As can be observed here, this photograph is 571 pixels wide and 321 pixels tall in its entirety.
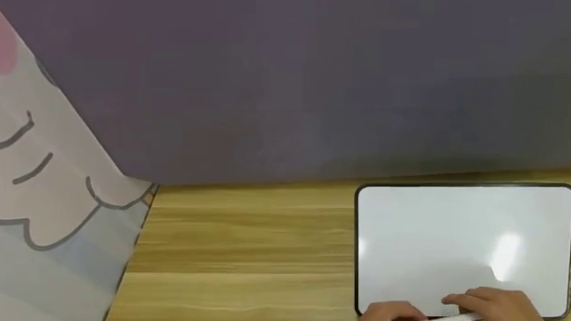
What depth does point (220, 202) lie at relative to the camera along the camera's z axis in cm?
75.9

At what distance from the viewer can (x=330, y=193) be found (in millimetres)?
743

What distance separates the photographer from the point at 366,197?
0.554m

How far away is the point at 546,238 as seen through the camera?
495 millimetres

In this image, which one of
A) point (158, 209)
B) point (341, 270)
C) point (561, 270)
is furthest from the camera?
point (158, 209)

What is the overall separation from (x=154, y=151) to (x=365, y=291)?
16.21 inches

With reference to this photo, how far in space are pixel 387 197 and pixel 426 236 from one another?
3.08 inches

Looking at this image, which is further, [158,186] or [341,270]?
[158,186]

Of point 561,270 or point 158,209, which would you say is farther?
point 158,209

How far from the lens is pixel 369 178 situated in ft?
2.526

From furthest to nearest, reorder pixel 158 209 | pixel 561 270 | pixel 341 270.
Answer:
pixel 158 209
pixel 341 270
pixel 561 270

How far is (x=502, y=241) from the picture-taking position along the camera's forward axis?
1.659 feet

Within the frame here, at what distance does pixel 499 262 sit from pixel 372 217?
183 millimetres

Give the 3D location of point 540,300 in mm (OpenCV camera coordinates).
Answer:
(340, 206, 493)

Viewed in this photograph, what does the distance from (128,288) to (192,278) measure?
9.5cm

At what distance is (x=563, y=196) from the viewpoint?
0.495 metres

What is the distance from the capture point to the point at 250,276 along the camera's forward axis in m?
0.646

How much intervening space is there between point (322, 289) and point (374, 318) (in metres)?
0.162

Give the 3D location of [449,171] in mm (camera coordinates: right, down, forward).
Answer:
(307, 19, 756)

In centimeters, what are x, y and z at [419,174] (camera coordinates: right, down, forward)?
(24.6, 2.5, 75.0)

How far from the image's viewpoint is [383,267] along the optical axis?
544 mm

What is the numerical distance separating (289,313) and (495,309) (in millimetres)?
295
